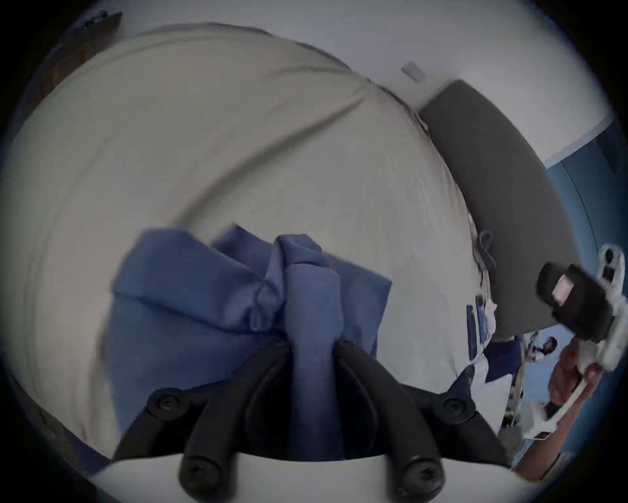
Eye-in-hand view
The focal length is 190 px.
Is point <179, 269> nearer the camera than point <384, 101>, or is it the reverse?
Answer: point <179, 269>
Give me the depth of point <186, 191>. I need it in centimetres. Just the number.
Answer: 14.0
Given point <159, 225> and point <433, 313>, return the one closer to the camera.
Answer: point <159, 225>
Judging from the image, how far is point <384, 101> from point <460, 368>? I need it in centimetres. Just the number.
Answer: 102.8
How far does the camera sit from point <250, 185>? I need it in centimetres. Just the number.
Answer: 17.6
